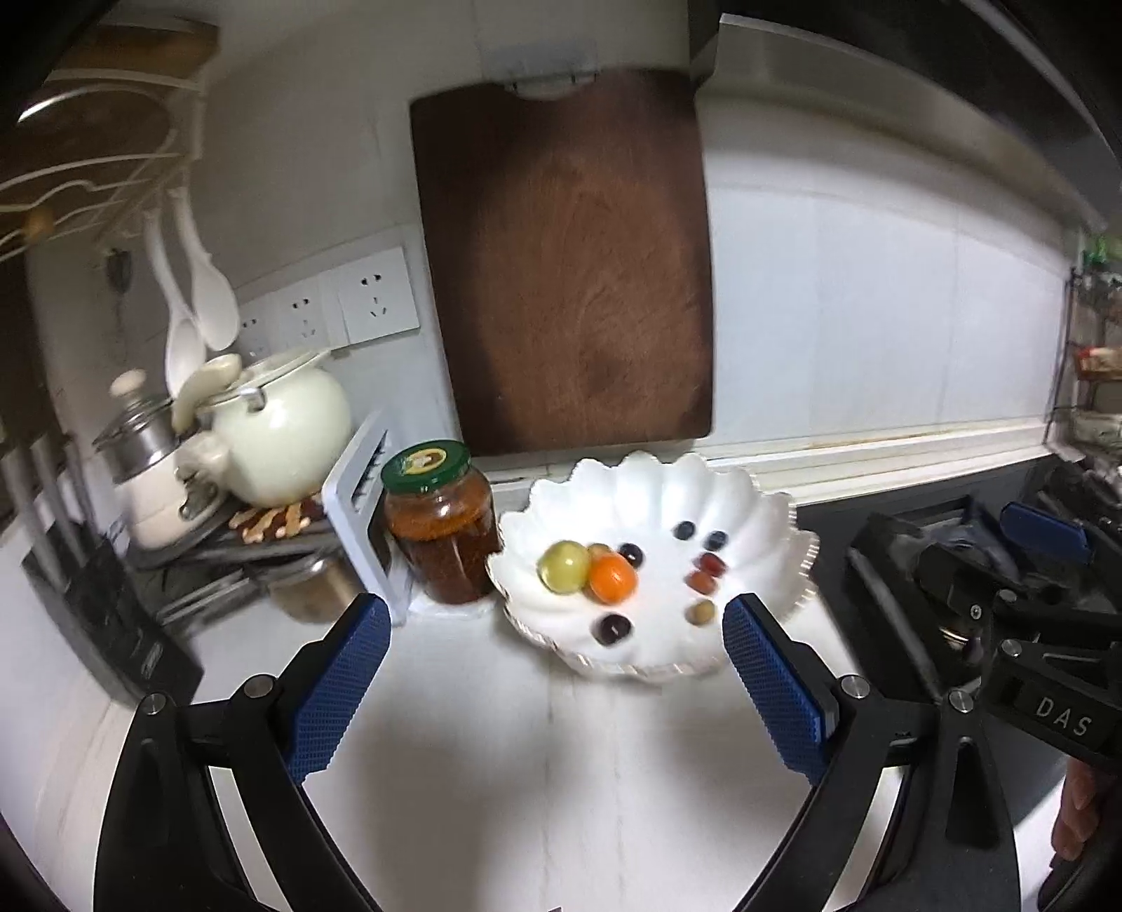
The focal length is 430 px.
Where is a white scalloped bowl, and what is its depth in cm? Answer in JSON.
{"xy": [758, 506], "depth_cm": 40.5}
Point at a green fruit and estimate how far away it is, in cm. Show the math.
Pixel: (563, 567)
Endpoints: (556, 593), (569, 541)
Size in the image = sqrt((569 - 556)^2 + (593 - 541)^2) = 54 px
Physical size: about 5.0 cm
Depth = focal length * physical size / size in the image = 430 * 5.0 / 54 = 39.8 cm
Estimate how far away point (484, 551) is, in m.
0.39
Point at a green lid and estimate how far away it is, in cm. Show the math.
Pixel: (427, 469)
Endpoints: (384, 485), (466, 448)
Size in the image = sqrt((466 - 384)^2 + (485 - 448)^2) = 90 px
Physical size: about 7.9 cm
Depth = focal length * physical size / size in the image = 430 * 7.9 / 90 = 37.7 cm
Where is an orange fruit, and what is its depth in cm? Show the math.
Pixel: (612, 577)
Endpoints: (588, 574), (637, 584)
Size in the image = sqrt((637 - 588)^2 + (584 - 574)^2) = 50 px
Physical size: about 4.4 cm
Depth = focal length * physical size / size in the image = 430 * 4.4 / 50 = 37.8 cm
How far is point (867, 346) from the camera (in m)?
0.42
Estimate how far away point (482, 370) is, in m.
0.42
